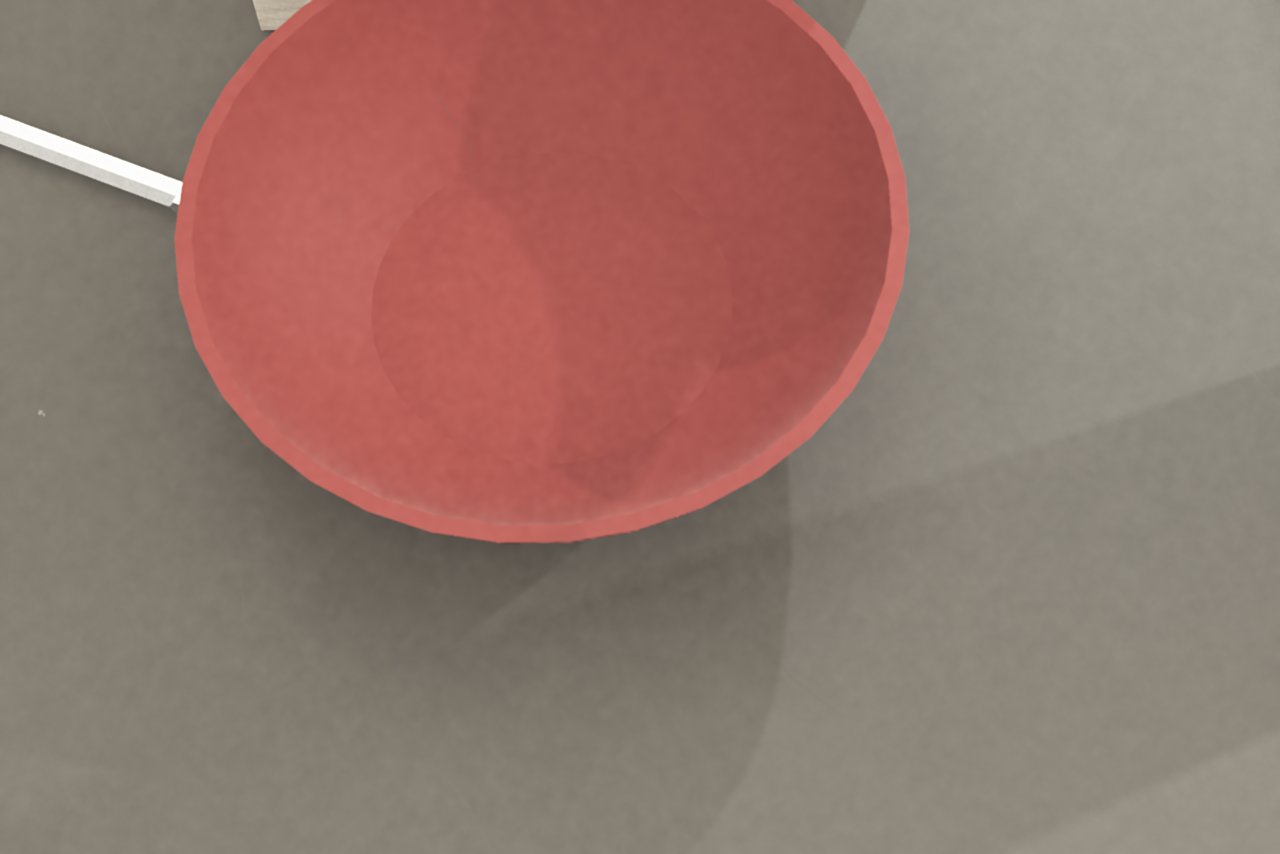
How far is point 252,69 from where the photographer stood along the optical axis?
37.9 centimetres

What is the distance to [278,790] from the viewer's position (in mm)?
353

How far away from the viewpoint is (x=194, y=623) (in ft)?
1.206

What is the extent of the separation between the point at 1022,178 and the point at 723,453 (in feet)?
0.307

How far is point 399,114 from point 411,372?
53 millimetres

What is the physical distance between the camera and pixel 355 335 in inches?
15.25

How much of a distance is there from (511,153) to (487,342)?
0.140ft

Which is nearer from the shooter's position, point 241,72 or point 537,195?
point 241,72

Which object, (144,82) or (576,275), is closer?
(576,275)

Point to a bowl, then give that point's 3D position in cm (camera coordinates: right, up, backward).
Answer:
(541, 253), at (-1.9, 3.3, -39.7)

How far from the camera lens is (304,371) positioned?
0.374 meters

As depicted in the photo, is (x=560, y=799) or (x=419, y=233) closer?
(x=560, y=799)

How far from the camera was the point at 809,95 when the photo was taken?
1.263ft

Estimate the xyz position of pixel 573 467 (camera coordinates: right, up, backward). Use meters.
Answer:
(-0.012, -0.007, -0.375)

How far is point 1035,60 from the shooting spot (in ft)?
1.383

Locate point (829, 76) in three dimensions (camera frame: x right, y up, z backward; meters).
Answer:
(0.035, 0.064, -0.380)

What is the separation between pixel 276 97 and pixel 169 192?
3.5 cm

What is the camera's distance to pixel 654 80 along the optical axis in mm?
403
